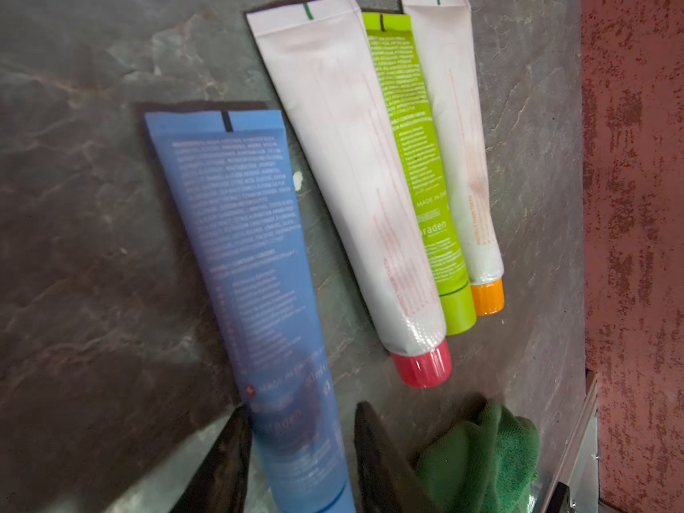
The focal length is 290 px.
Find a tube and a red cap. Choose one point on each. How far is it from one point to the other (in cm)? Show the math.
Tube: at (222, 152), depth ~ 8.7 cm
Red cap: at (424, 371), depth ~ 13.4 cm
Offset across the image ~ 11.4 cm
Depth offset = 13.4 - 8.7 = 4.7 cm
Distance = sqrt(offset across the image**2 + depth offset**2) = sqrt(11.4**2 + 4.7**2) = 12.3 cm
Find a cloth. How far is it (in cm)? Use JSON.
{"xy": [478, 465], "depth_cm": 18.1}
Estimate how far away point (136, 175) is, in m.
0.085
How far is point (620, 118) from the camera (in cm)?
37.8
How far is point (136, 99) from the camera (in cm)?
8.4
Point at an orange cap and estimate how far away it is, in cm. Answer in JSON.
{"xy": [490, 300], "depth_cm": 16.9}
